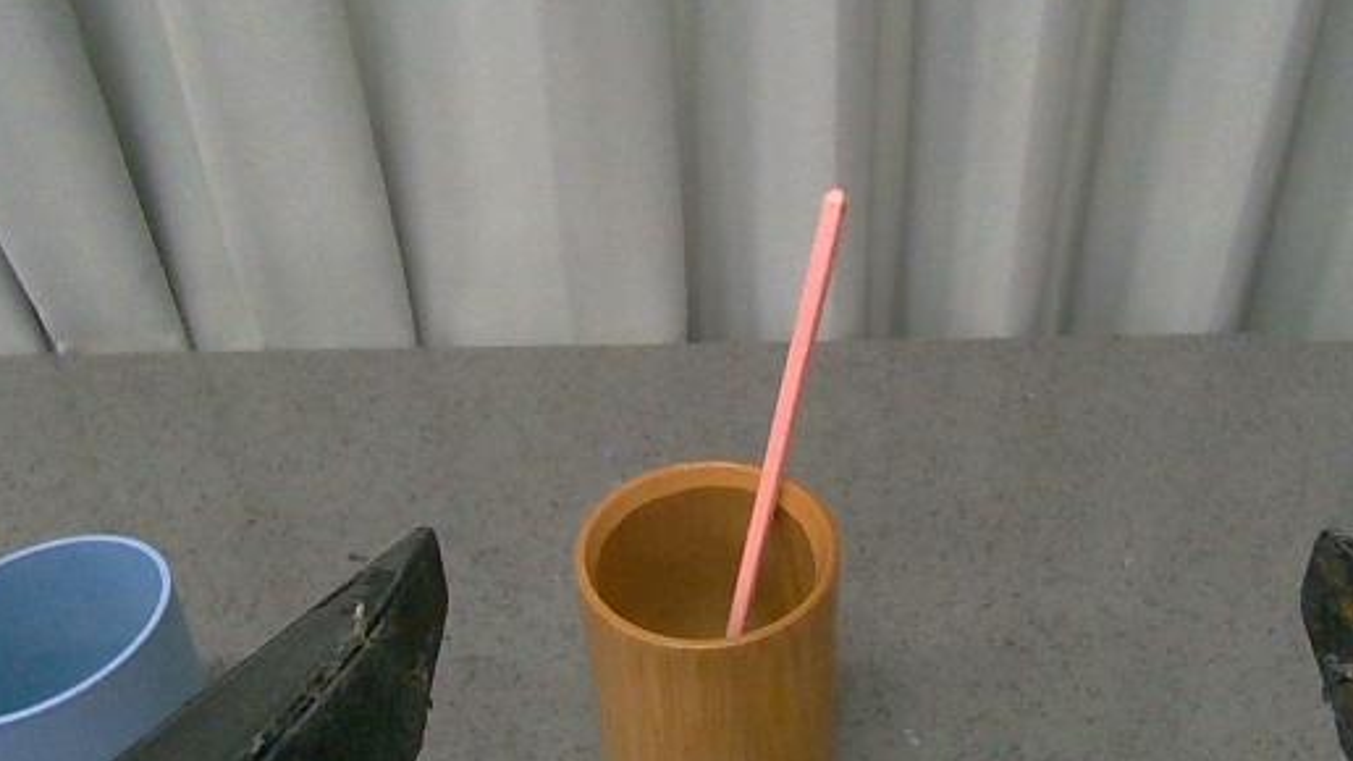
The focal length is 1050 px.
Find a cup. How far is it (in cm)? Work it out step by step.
Location: (711, 722)
Edge pixels: (593, 683), (835, 683)
Size in the image = 835 - 593 = 242 px
Actual size ~ 7.3 cm
Distance = focal length * actual size / size in the image = 1050 * 7.3 / 242 = 31.7 cm
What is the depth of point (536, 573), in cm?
48.3
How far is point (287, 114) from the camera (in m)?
0.562
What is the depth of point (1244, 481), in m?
0.540
